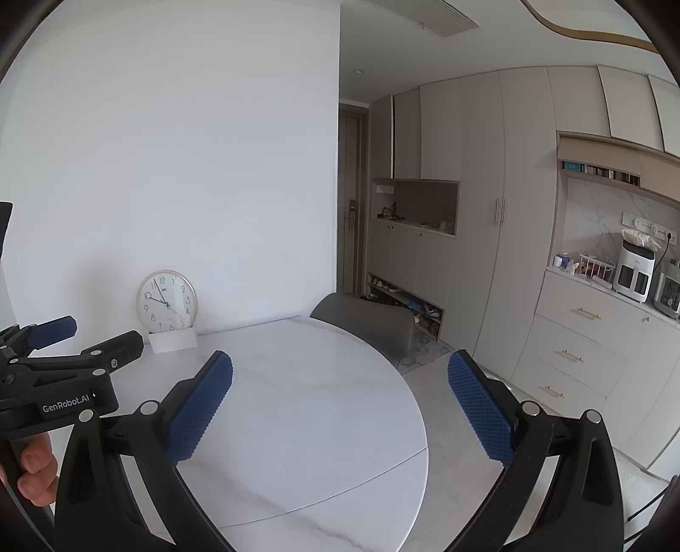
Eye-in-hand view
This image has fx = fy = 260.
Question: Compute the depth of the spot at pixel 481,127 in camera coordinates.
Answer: roughly 144.1 cm

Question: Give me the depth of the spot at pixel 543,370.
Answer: roughly 131.3 cm

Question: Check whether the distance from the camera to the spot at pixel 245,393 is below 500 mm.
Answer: nope

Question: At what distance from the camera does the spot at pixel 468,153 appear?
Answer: roughly 160.6 cm

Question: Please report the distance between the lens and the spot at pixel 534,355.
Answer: roughly 138.5 cm

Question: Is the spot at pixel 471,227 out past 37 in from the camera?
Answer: yep

